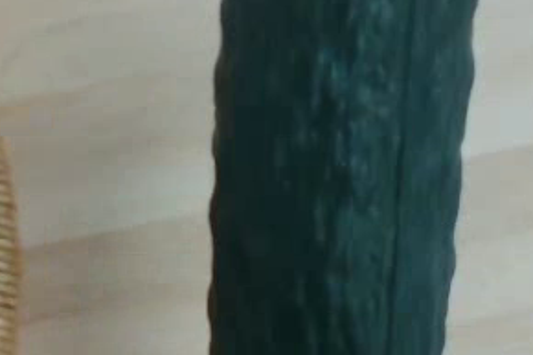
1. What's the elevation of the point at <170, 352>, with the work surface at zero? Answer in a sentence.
Its height is 0 centimetres.
